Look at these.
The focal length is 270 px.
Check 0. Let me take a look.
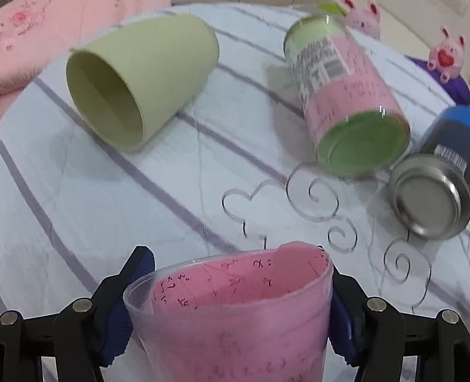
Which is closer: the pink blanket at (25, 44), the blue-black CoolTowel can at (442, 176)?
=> the blue-black CoolTowel can
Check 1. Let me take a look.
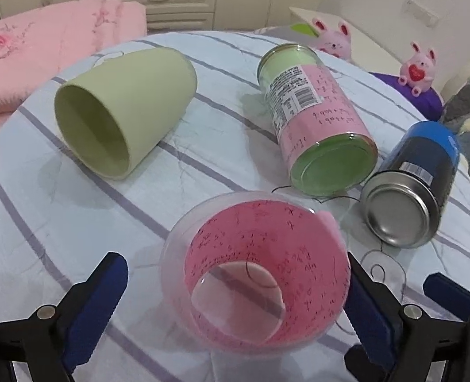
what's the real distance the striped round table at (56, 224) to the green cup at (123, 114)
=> Looks like 3.5 in.
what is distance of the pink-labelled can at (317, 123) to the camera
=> Roughly 6.5 in from the viewpoint.
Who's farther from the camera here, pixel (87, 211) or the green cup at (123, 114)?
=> The more distant is pixel (87, 211).
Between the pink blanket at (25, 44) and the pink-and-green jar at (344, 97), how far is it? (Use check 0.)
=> About 33.5 in.
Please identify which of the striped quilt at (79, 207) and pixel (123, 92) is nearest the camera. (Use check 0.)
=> The closer one is the striped quilt at (79, 207).
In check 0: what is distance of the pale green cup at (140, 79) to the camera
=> Close to 5.3 in.
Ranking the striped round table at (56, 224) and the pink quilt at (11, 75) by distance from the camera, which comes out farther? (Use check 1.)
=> The pink quilt is the farther one.
